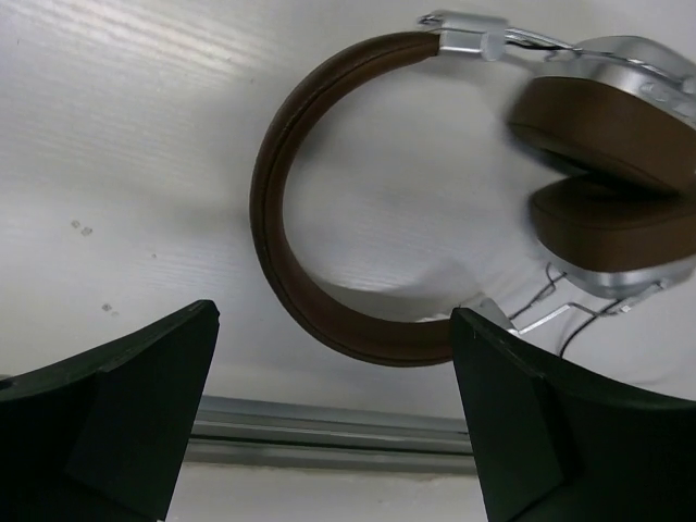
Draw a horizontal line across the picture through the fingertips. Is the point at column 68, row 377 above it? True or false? false
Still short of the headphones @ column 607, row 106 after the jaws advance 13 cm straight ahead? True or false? false
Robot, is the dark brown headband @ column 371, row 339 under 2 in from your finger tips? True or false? false
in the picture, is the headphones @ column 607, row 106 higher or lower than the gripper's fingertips higher
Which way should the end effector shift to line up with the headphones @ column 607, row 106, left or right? right
